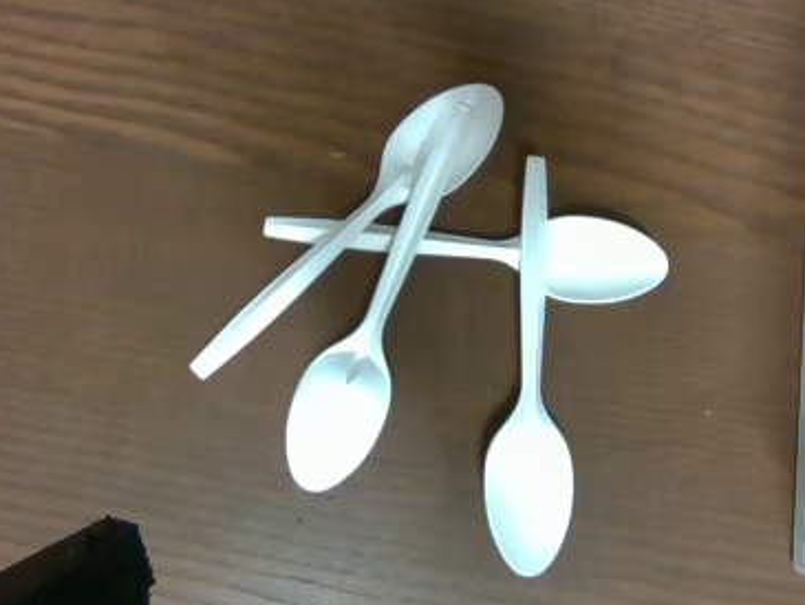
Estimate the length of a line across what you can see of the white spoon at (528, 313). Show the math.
True size ~ 16.8 cm
Endpoints: (528, 162), (528, 575)
Size in pixels = 575 - 162 = 413 px
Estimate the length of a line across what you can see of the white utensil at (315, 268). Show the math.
True size ~ 16.7 cm
Endpoints: (207, 377), (492, 91)
Size in pixels = sqrt((492 - 207)**2 + (377 - 91)**2) = 404 px
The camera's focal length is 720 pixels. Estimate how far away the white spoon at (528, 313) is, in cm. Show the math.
Distance = focal length * true size / size in pixels = 720 * 16.8 / 413 = 29.3 cm
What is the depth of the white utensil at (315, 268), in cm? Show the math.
Distance = focal length * true size / size in pixels = 720 * 16.7 / 404 = 29.8 cm
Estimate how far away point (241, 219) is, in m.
0.300
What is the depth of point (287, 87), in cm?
31.1
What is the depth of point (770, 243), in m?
0.323
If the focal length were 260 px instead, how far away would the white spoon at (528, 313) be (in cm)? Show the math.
Distance = focal length * true size / size in pixels = 260 * 16.8 / 413 = 10.6 cm
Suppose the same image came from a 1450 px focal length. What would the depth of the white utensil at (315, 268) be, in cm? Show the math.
Distance = focal length * true size / size in pixels = 1450 * 16.7 / 404 = 59.9 cm
